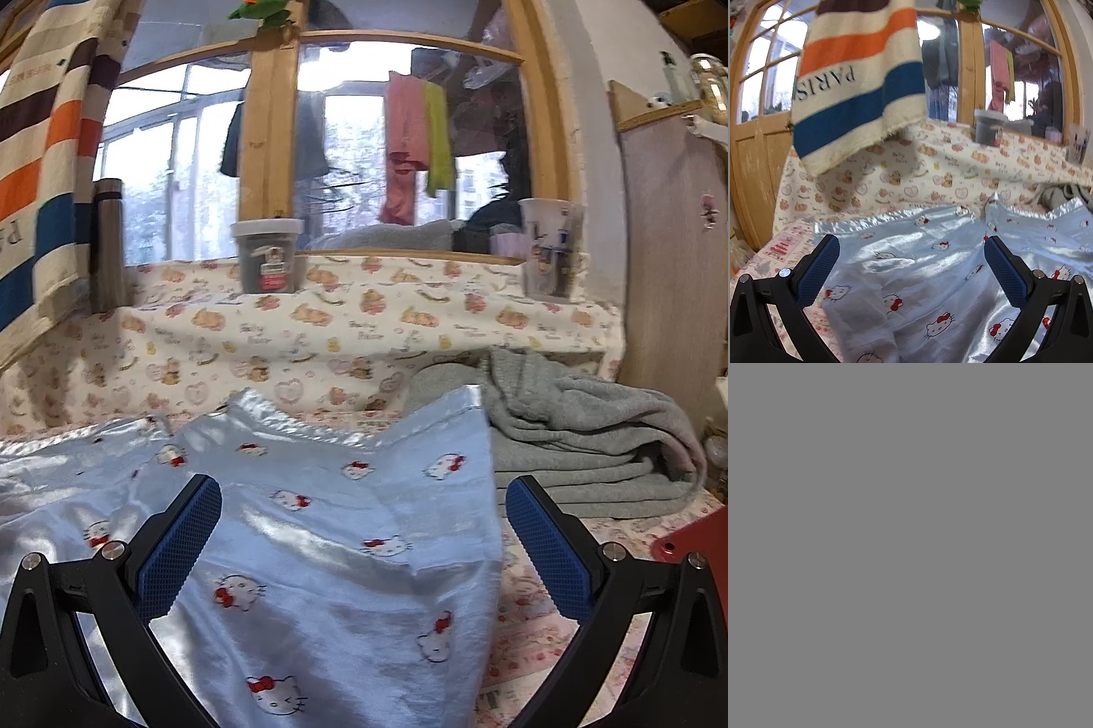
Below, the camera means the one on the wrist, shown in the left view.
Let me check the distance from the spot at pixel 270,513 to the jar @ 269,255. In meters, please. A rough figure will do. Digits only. 0.32
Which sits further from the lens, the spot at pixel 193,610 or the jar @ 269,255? jar @ 269,255
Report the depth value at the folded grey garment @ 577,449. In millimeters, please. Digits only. 255
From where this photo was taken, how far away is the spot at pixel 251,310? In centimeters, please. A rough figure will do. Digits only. 39
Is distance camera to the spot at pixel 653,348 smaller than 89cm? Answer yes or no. yes
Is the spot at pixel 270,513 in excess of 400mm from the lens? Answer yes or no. no
